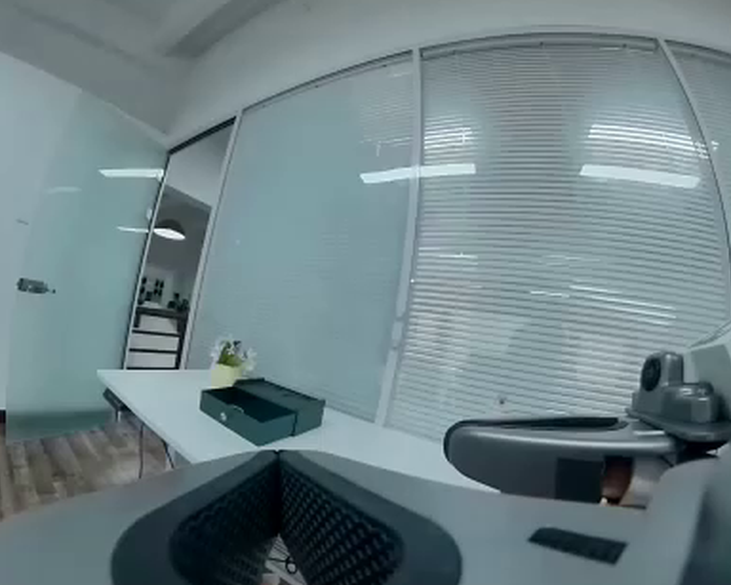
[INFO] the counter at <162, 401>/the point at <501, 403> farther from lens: point at <501, 403>
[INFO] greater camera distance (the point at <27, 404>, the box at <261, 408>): point at <27, 404>
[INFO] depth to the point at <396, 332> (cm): 100.7
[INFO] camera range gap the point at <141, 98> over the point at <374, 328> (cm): 74.7
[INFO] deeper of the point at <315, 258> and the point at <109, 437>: point at <109, 437>
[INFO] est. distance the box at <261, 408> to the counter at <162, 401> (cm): 29.1
